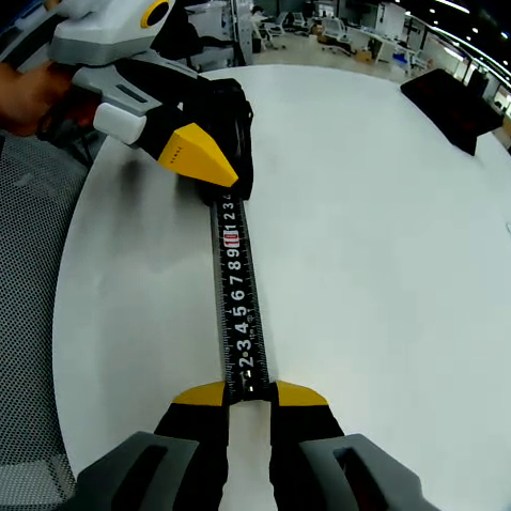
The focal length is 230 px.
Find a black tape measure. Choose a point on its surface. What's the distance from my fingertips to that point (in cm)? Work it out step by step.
Where the fingertips would meet: pixel (257, 373), depth ≈ 12.5 cm
Black tape measure: pixel (246, 374), depth ≈ 10.8 cm
Ahead = object depth - fingertip depth = 10.8 - 12.5 = -1.7 cm
Right of the fingertips ≈ -0.6 cm
Down from the fingertips ≈ -0.8 cm
Straight-line distance = √(ahead² + right² + down²) = √((-1.7)² + (-0.6)² + (-0.8)²) = 2.0 cm
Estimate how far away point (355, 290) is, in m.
0.146
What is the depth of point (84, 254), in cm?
17.2
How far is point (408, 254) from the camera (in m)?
0.153
